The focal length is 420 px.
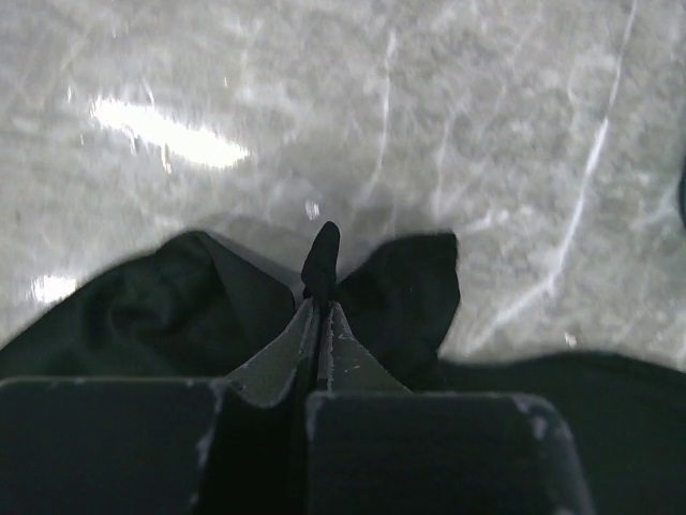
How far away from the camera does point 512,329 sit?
24.3cm

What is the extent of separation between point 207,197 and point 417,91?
11.4 cm

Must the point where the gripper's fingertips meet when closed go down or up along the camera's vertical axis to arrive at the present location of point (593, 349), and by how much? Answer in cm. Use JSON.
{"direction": "down", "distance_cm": 3.8}

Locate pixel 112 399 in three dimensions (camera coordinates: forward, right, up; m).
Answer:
(0.033, -0.018, -0.011)

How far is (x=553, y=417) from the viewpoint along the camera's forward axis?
0.032 metres

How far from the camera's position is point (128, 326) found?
18.8 centimetres

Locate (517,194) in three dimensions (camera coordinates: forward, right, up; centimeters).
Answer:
(22.8, 9.6, 3.6)

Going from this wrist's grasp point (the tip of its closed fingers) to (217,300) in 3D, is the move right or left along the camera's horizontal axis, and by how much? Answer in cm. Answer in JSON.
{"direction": "left", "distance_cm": 5.2}

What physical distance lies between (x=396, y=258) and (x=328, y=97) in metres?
0.085

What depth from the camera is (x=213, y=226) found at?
19.7 centimetres

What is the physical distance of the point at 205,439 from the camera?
34 mm

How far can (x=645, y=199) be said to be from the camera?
247 millimetres

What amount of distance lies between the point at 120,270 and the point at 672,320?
326mm

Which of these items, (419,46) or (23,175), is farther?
(419,46)

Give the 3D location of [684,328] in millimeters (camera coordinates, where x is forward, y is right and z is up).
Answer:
(271, 224, -45)

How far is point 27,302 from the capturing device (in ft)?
0.609

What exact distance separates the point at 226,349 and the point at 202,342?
1.2 cm

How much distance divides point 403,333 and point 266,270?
0.075 m

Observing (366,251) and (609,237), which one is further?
(609,237)

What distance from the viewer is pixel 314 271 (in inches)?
6.85

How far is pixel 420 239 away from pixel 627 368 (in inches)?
6.61

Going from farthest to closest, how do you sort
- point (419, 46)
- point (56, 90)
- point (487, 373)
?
1. point (487, 373)
2. point (419, 46)
3. point (56, 90)

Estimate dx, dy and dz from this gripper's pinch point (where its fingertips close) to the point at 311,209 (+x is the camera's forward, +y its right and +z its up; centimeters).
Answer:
(5.6, -0.9, 4.2)

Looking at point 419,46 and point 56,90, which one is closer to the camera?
point 56,90

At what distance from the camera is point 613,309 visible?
0.256 m

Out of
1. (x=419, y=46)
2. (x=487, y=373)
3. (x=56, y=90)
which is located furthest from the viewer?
(x=487, y=373)

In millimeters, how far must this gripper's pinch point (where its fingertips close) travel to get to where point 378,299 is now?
64
